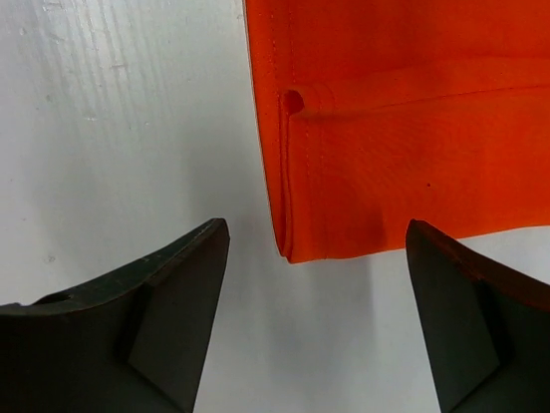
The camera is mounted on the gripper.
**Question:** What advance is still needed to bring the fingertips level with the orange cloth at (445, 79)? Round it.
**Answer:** About 0.06 m.

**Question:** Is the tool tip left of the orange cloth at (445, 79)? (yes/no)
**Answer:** Yes.

